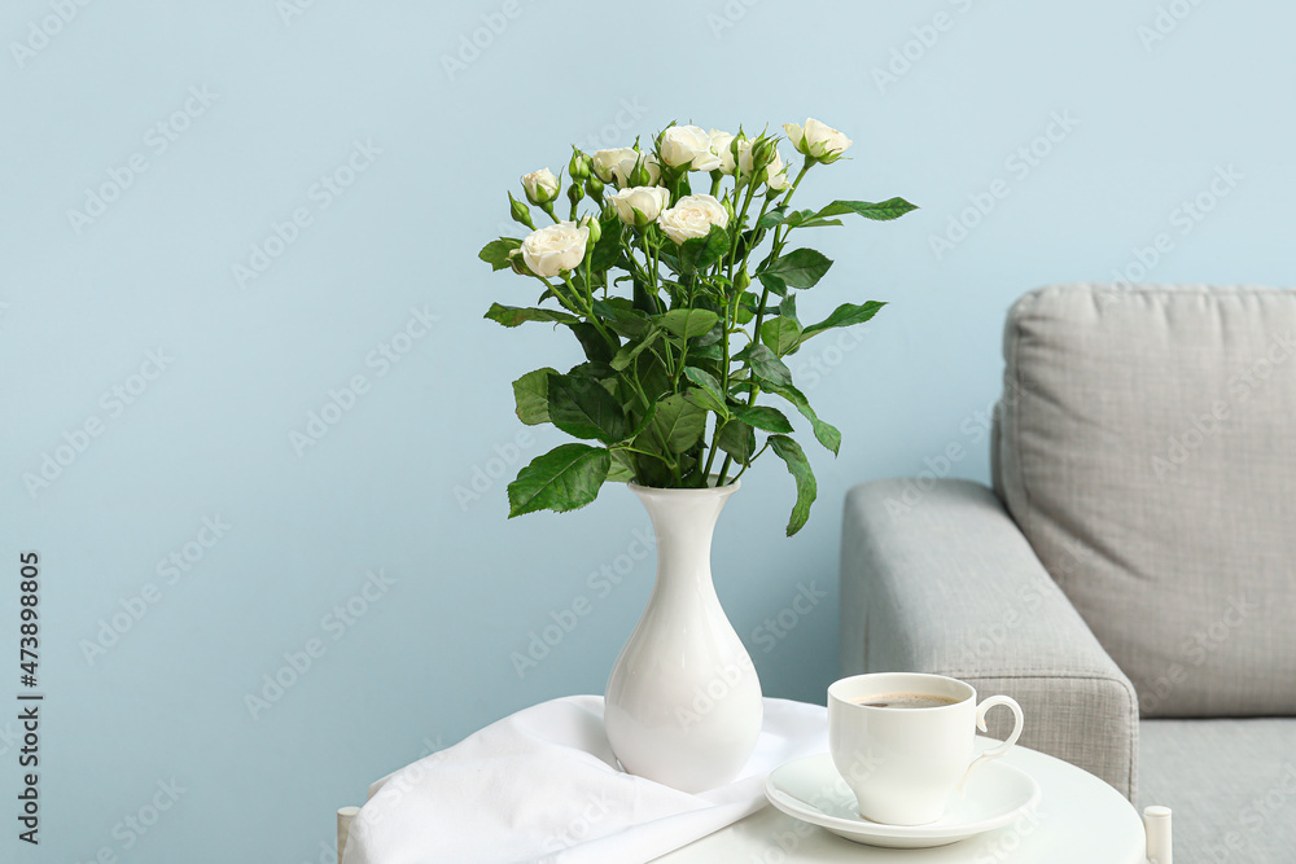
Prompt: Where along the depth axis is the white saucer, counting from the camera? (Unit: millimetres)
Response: 889 millimeters

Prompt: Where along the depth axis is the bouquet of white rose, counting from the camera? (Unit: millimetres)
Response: 907 millimeters

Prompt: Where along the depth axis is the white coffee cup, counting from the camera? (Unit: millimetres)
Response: 877 millimeters

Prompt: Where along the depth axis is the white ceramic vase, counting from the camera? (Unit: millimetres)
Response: 967 millimeters

